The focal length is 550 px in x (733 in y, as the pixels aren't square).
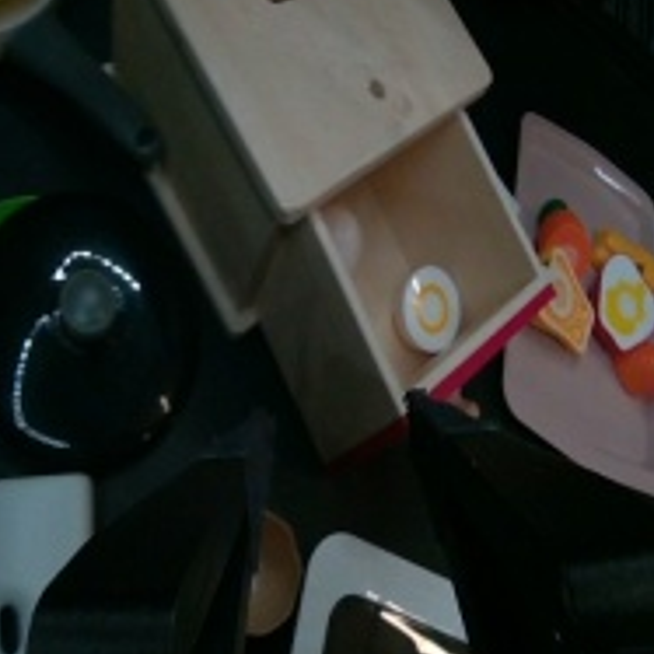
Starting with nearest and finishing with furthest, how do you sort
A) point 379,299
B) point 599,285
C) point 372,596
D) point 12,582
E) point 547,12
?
point 12,582, point 372,596, point 379,299, point 599,285, point 547,12

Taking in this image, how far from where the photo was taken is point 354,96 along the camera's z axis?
10.22 inches

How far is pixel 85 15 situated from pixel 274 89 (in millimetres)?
173

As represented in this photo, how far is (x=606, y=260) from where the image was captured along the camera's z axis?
0.430 meters

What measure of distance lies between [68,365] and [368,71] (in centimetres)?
18.0

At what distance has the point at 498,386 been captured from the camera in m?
0.379

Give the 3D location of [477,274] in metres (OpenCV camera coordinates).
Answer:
(0.089, -0.023, 0.325)

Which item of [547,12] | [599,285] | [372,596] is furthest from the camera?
[547,12]

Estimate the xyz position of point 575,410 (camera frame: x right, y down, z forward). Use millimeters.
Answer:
(181, 46, 396)

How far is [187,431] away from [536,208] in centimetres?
30.8

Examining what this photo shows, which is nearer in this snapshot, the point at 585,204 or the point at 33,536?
the point at 33,536

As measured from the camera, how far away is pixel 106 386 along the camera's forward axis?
0.268 meters

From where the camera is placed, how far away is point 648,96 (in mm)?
548

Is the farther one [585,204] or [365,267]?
[585,204]

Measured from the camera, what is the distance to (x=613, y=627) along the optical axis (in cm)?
7.0

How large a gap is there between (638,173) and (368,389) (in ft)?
1.300

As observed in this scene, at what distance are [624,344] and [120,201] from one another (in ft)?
1.177

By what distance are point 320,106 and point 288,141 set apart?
0.077ft

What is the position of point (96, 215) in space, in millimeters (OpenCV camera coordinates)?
(-122, -44, 290)

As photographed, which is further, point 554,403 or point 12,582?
point 554,403

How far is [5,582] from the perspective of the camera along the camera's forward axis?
0.216m

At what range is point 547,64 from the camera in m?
0.500

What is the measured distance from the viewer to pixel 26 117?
1.016 ft
